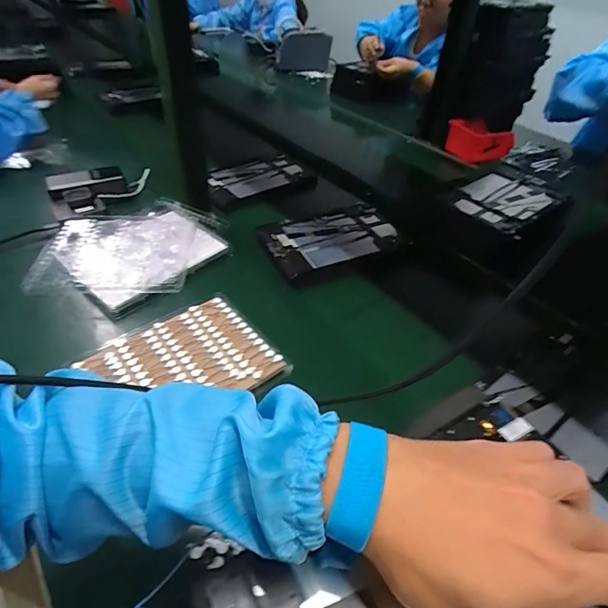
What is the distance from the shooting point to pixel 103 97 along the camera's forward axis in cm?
116.9

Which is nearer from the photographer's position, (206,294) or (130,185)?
(206,294)

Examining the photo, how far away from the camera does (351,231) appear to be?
0.712 m

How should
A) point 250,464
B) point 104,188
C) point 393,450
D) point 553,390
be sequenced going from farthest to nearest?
point 104,188
point 553,390
point 393,450
point 250,464

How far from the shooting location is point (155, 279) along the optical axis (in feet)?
1.890

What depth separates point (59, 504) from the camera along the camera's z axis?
20.6 centimetres

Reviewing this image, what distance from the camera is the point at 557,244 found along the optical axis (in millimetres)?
646

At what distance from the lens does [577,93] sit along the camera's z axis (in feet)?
3.340

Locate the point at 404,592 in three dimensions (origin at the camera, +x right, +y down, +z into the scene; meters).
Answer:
(0.043, 0.124, 0.171)

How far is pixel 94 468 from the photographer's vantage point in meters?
0.199

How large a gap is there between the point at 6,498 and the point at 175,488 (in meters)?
0.099

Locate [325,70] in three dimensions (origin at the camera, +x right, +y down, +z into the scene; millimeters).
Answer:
(94, -1001, 1705)

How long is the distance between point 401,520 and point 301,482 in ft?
0.150

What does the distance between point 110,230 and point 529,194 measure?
76.2cm

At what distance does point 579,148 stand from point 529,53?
28.5 centimetres

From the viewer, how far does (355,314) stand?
1.933 feet

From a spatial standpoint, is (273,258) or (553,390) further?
(273,258)

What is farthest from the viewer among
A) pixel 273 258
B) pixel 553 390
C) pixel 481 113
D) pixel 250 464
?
pixel 481 113

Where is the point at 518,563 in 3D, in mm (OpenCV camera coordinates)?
(88, 106, 162)

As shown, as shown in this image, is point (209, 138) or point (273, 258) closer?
point (273, 258)

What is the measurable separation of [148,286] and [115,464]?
1.285ft

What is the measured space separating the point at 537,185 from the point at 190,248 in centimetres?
68.0

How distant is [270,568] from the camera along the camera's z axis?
213mm
